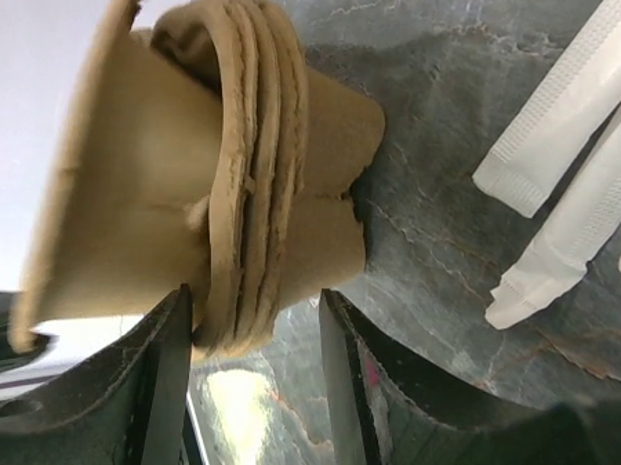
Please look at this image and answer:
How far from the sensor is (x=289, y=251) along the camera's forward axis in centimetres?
14.3

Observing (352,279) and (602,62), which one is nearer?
(602,62)

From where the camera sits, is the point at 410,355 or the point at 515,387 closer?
the point at 410,355

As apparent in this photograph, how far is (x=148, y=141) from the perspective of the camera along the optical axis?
11.9 centimetres

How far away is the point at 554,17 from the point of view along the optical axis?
118 mm

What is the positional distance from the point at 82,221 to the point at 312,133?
2.51 inches

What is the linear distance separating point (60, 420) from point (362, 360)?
0.166ft

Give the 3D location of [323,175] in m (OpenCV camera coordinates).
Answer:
(0.004, -0.016, 0.158)

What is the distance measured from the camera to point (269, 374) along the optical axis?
10.43 inches

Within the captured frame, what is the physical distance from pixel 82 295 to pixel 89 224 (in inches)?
0.76

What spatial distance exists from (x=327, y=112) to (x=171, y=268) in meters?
0.059

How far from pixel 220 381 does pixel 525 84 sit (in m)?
0.266

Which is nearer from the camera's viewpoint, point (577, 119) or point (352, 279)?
point (577, 119)

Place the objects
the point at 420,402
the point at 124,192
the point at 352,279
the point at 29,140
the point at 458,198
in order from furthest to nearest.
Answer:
the point at 29,140
the point at 352,279
the point at 458,198
the point at 124,192
the point at 420,402

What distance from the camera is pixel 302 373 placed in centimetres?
23.3

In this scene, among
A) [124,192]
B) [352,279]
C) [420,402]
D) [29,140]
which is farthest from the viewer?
[29,140]

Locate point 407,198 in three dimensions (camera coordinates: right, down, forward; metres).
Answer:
(0.029, -0.010, 0.164)

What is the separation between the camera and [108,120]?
0.112m

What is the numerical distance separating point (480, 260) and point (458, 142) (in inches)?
1.22

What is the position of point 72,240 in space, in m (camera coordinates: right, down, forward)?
(-0.053, 0.002, 0.116)

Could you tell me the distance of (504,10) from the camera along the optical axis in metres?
0.129

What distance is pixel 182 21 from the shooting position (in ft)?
0.421

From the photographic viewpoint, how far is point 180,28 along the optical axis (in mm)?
129
